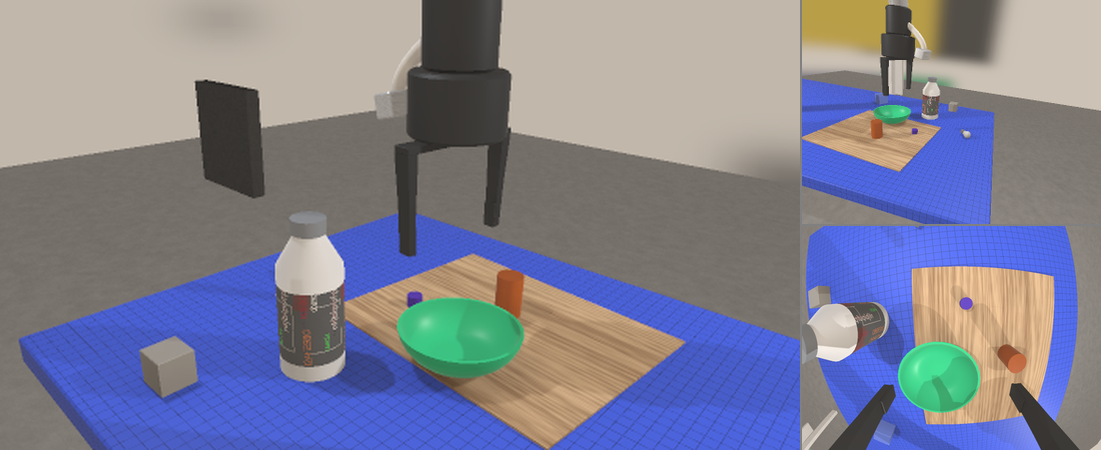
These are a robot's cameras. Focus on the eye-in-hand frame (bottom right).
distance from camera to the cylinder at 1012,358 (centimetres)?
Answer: 17
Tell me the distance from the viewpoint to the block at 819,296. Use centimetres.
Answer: 16
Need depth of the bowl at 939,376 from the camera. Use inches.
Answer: 9
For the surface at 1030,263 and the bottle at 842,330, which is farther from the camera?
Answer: surface at 1030,263
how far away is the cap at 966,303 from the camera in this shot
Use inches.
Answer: 7
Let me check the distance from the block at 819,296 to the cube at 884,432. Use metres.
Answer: 0.27
